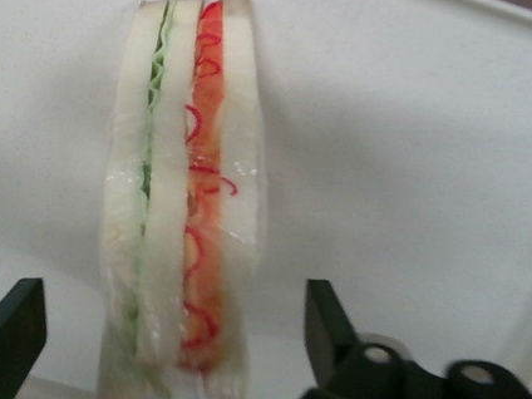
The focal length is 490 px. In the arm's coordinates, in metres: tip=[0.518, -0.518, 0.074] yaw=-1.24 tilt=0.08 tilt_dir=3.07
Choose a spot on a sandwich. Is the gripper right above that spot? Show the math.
Sandwich: at (183, 216)
Spot straight below the gripper: (179, 290)
Gap right in the image ≈ 0.002 m
Gap up in the image ≈ 0.028 m
Image right, in the arm's axes = (cos(yaw), sin(yaw)) = (cos(-1.24), sin(-1.24)) = (0.325, -0.946)
Image up, in the arm's axes = (-sin(yaw), cos(yaw)) = (0.946, 0.325)
Move = gap right · image right + gap up · image up = 0.002 · (0.325, -0.946) + 0.028 · (0.946, 0.325) = (0.027, 0.007) m
Goal = tip + move = (0.518, -0.518) + (0.027, 0.007) = (0.545, -0.511) m
Length of the move = √(0.027² + 0.007²) = 0.028 m
Lined up (within 0.02 m)? 0.028 ≥ 0.02, so no
